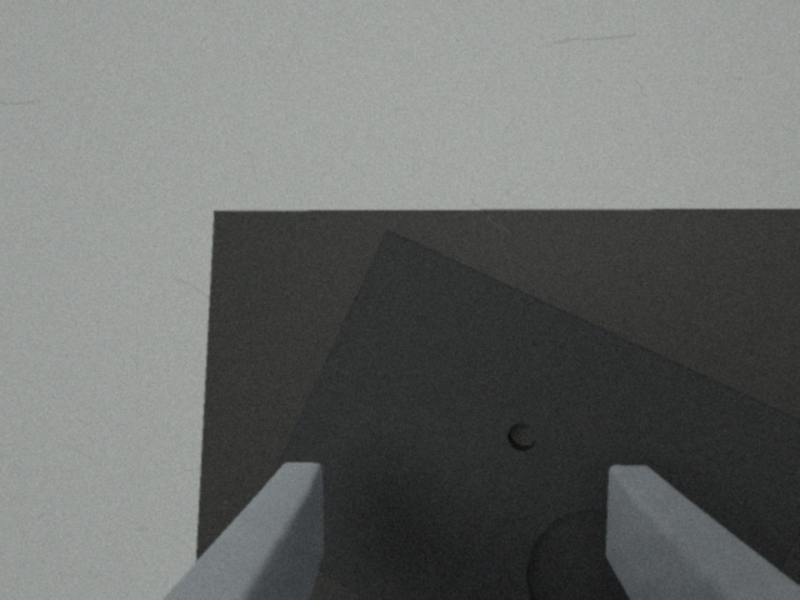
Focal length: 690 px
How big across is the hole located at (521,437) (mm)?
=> about 8 mm
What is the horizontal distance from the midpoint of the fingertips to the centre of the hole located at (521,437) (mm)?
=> about 15 mm
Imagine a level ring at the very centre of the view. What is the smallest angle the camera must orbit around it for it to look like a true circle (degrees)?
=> about 14 deg
